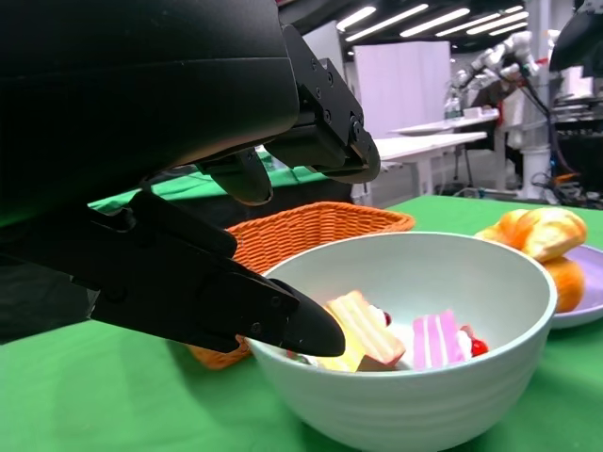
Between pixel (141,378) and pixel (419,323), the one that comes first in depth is pixel (419,323).
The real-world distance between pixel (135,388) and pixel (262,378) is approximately 117 mm.
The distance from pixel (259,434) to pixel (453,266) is 200 mm.
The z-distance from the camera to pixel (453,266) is 312 mm.
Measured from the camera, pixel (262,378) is 318 mm away.
